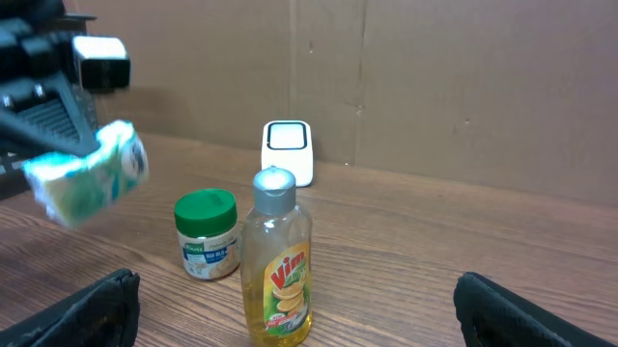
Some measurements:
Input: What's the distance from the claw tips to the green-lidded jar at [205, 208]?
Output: Estimated at 26.2 cm.
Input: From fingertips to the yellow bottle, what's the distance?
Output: Approximately 13.7 cm.
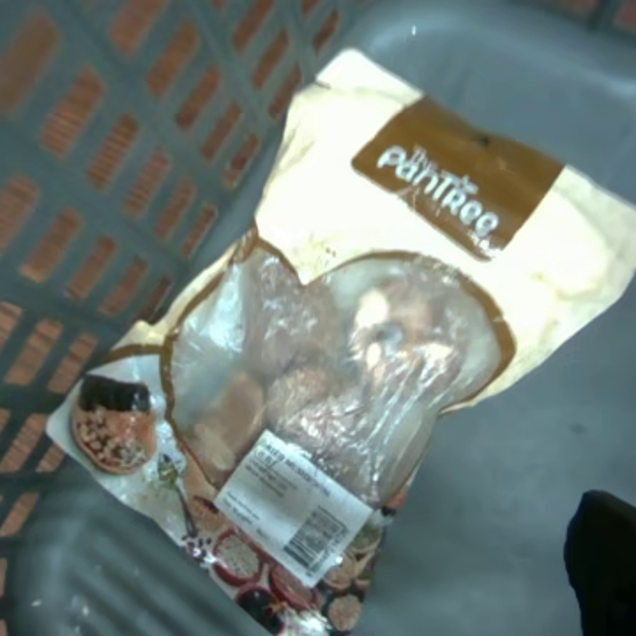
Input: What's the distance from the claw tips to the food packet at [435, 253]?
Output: Estimated at 15.7 cm.
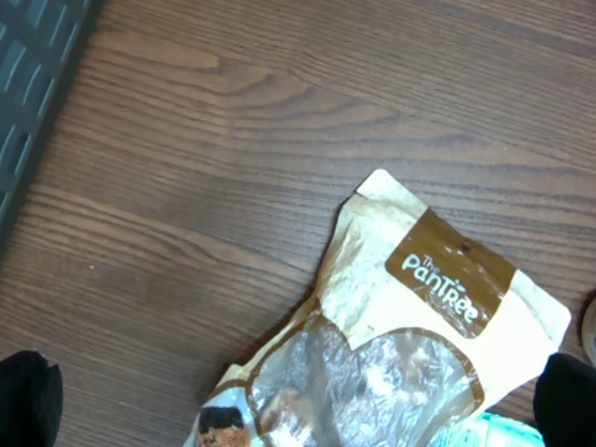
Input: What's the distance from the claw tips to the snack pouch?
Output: Estimated at 20.9 cm.
